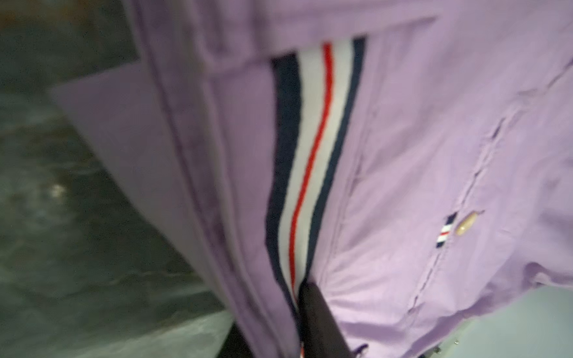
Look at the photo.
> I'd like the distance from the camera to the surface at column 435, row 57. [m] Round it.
0.06 meters
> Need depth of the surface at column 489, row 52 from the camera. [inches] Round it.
3 inches
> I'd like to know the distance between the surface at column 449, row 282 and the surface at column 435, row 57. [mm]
191 millimeters
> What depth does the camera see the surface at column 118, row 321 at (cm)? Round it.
7 centimeters
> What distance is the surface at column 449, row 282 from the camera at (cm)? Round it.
19 centimeters
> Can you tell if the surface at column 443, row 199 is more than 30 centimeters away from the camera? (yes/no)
No
